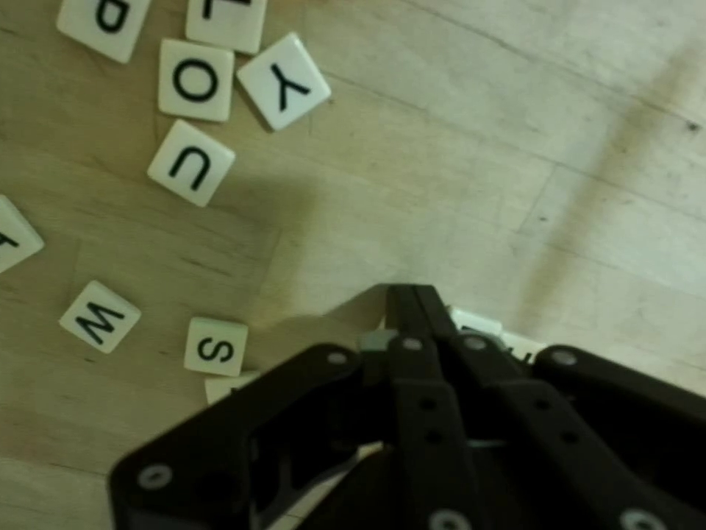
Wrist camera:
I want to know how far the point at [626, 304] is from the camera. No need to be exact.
Approximately 18 cm.

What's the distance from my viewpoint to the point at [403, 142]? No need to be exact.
Approximately 15 cm.

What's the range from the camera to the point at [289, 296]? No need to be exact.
Approximately 17 cm.

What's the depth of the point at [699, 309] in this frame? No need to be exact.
Approximately 19 cm.

